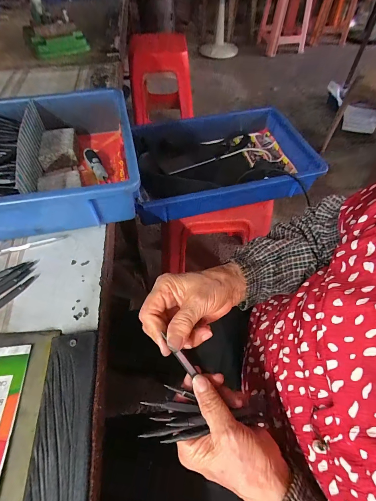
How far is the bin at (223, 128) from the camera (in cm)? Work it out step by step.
Edges: (138, 201), (327, 171)
Actual size: about 46.5 cm
Size in pixels = sqrt((327 - 138)^2 + (201 - 171)^2) = 191 px
Focal length: about 260 px
Depth = focal length * actual size / size in pixels = 260 * 46.5 / 191 = 63.3 cm
